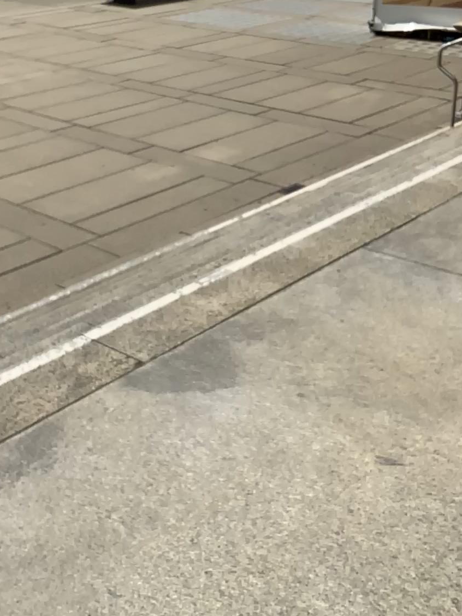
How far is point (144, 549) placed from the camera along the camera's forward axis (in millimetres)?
2207

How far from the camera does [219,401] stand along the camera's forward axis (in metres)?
2.79

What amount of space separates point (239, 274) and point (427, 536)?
5.26ft

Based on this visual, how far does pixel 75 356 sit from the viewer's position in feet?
10.1

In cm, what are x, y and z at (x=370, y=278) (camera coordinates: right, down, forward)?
(57, -12, 359)

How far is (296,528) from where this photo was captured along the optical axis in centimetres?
226

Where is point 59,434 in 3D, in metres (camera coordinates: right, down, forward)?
(-0.51, 0.37, 2.65)

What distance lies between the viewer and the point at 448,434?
2.61m

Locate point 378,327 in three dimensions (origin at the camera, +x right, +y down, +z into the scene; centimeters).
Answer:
(53, 7, 321)

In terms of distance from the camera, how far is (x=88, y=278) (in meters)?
3.62

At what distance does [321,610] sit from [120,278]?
189cm

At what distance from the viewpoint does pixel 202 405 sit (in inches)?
109

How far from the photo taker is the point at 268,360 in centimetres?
302

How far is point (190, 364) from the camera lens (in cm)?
301
